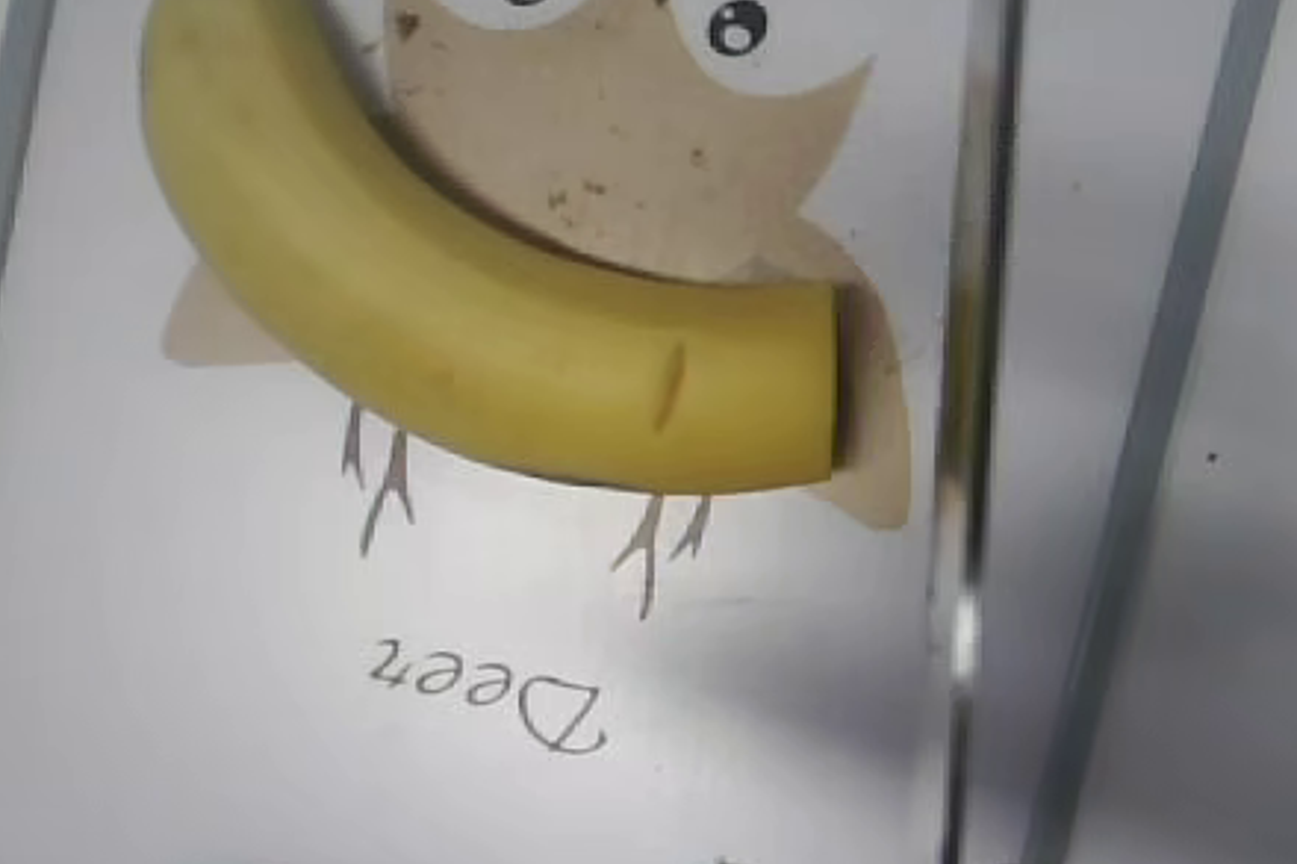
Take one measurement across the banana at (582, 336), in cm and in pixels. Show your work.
Physical span ≈ 12.6 cm
Endpoints: (142, 78), (821, 476)
Span in pixels = sqrt((821 - 142)^2 + (476 - 78)^2) = 787 px
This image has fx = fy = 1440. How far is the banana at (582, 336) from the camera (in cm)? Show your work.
Depth = focal length * physical span / span in pixels = 1440 * 12.6 / 787 = 23.1 cm
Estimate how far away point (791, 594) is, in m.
0.268
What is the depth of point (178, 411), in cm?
26.4
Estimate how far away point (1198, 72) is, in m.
0.262
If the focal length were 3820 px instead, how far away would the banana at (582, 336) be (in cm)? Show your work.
Depth = focal length * physical span / span in pixels = 3820 * 12.6 / 787 = 61.2 cm
